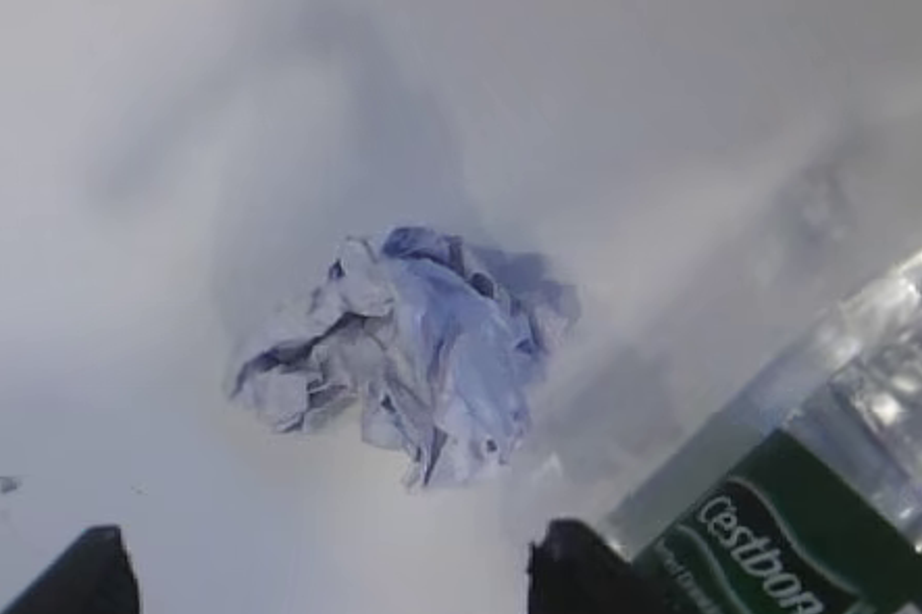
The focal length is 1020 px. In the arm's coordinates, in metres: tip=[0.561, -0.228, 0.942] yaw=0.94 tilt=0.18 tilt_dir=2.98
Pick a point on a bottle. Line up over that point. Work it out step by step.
Bottle: at (837, 560)
Where the gripper would land: (355, 326)
Offset right in the picture ≈ 0.100 m
Offset up in the picture ≈ -0.043 m
Picture right, in the arm's axes = (cos(yaw), sin(yaw)) = (cos(0.94), sin(0.94)) = (0.590, 0.808)
Picture up, in the arm's axes = (-sin(yaw), cos(yaw)) = (-0.808, 0.590)
Move = offset right × picture right + offset up × picture up = 0.100 × (0.590, 0.808) + (-0.043) × (-0.808, 0.590) = (0.094, 0.055) m
Goal = tip + move = (0.561, -0.228) + (0.094, 0.055) = (0.655, -0.173) m
Length of the move = √(0.094² + 0.055²) = 0.109 m
Already lined up (within 0.02 m)? 0.109 ≥ 0.02, so no
